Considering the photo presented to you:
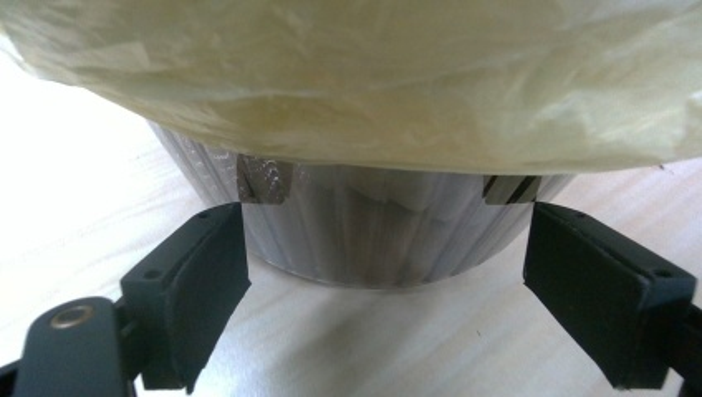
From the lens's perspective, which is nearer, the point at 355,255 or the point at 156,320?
the point at 156,320

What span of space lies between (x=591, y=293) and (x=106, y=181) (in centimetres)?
19.0

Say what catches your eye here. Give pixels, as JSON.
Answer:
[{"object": "bin", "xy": [365, 230]}]

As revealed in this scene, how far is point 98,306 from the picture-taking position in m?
0.06

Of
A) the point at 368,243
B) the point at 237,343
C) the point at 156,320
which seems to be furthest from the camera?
the point at 237,343

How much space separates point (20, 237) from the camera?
148mm

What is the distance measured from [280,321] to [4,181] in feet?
0.49

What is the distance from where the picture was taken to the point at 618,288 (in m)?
0.07

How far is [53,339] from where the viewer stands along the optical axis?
0.06 meters

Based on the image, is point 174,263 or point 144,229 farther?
point 144,229

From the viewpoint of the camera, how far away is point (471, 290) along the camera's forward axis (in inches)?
5.49

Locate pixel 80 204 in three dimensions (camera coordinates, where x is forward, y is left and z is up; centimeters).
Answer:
(15.9, 12.1, -0.3)

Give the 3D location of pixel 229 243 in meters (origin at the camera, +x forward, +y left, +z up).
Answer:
(0.087, 0.030, -0.011)

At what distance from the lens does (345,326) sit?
5.15 inches

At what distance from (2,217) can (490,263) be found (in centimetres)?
20.8

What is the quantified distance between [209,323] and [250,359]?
55 millimetres

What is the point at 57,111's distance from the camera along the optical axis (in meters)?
0.19

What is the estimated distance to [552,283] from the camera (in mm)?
87
